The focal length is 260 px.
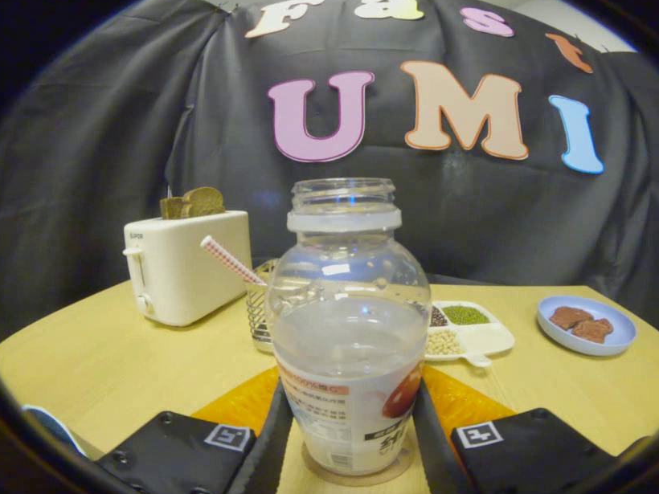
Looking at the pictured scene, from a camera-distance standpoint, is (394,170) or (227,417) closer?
(227,417)

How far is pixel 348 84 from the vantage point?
1.883 ft

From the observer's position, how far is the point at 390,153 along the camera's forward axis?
1.906ft

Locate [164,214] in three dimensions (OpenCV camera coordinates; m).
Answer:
(-0.269, -0.064, 0.365)

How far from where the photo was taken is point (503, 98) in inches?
18.13

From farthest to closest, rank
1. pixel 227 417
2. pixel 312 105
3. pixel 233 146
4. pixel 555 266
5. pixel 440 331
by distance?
1. pixel 233 146
2. pixel 312 105
3. pixel 555 266
4. pixel 440 331
5. pixel 227 417

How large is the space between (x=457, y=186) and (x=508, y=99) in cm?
34.0

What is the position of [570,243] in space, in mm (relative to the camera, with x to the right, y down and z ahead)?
(607, -24, 460)

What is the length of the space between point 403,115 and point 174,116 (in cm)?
73.0

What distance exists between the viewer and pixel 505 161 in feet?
1.631

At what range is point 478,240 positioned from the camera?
55.5cm

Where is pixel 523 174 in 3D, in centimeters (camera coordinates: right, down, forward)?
(45.9, -21.3, 48.8)

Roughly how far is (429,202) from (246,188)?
1.645 ft

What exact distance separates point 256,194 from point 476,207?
576 mm

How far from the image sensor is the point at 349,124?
0.598 meters

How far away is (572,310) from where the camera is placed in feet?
0.865

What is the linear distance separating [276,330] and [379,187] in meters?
0.069

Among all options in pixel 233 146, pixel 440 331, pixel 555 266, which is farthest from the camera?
pixel 233 146

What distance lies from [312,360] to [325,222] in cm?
5.4

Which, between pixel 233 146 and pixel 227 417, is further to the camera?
pixel 233 146

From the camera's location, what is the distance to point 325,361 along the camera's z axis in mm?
80

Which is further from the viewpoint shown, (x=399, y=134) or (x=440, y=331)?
(x=399, y=134)

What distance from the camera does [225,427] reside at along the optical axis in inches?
2.54
